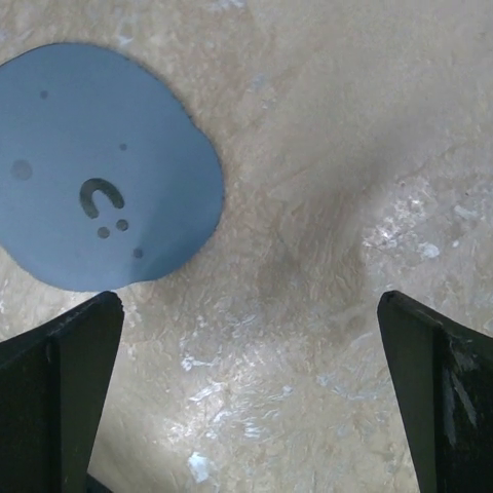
Could you tell me how far to the left or right the grey-blue coaster at (87, 161) is from the fingers?
Answer: left: 2 inches
